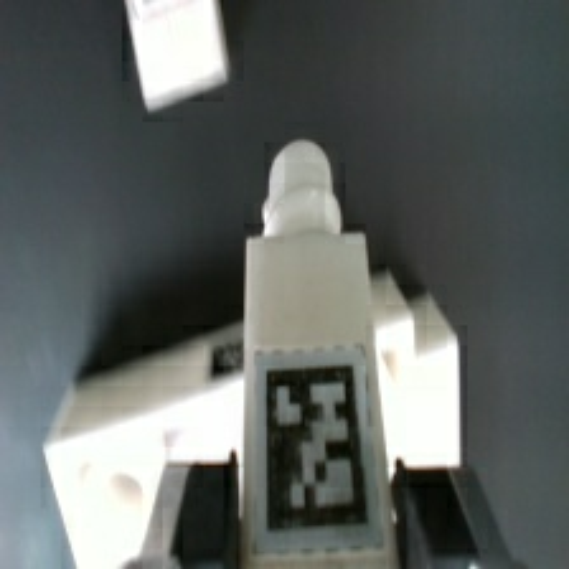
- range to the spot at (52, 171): 7.1 inches
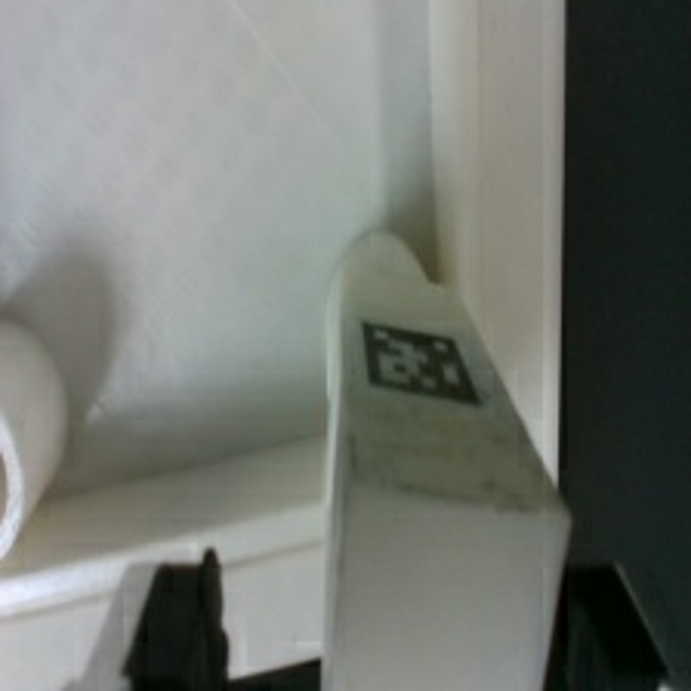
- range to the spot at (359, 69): 5.4 inches
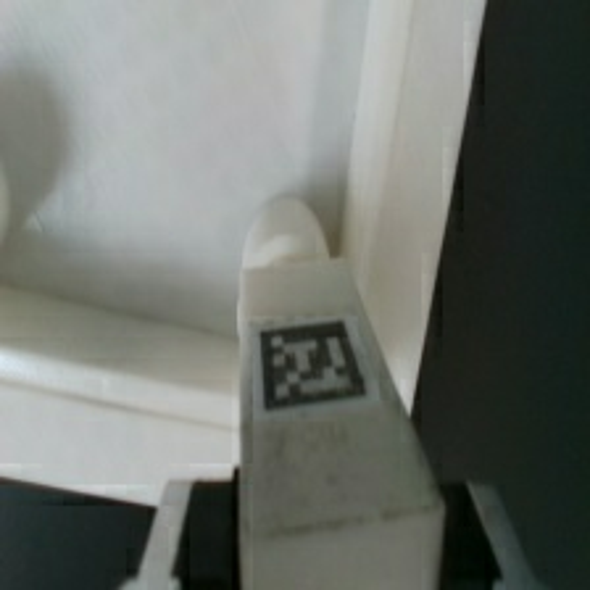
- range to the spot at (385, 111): 4.8 inches
